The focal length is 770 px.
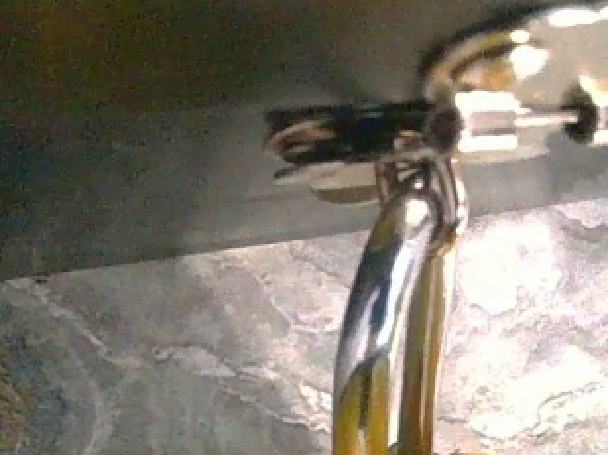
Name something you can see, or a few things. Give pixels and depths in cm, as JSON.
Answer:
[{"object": "shackle", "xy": [376, 327], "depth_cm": 5.6}, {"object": "hasp", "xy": [553, 81], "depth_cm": 4.2}]

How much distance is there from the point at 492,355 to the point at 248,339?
42 millimetres

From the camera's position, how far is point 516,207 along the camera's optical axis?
0.130m

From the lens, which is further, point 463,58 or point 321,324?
point 321,324

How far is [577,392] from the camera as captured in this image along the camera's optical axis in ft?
0.429

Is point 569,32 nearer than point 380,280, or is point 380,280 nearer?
point 569,32

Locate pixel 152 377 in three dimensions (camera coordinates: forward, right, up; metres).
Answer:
(0.105, -0.020, -0.020)

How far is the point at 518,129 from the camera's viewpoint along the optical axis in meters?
0.046

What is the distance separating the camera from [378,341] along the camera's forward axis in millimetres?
56

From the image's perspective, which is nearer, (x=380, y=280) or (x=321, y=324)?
(x=380, y=280)

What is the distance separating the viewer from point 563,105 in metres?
0.046

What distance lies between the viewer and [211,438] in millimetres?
106

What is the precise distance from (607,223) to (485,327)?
0.117ft

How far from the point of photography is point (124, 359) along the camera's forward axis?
0.341 ft

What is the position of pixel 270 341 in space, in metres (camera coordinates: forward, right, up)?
(0.112, -0.005, -0.016)

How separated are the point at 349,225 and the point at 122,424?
0.041 metres

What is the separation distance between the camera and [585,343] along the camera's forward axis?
5.27 inches
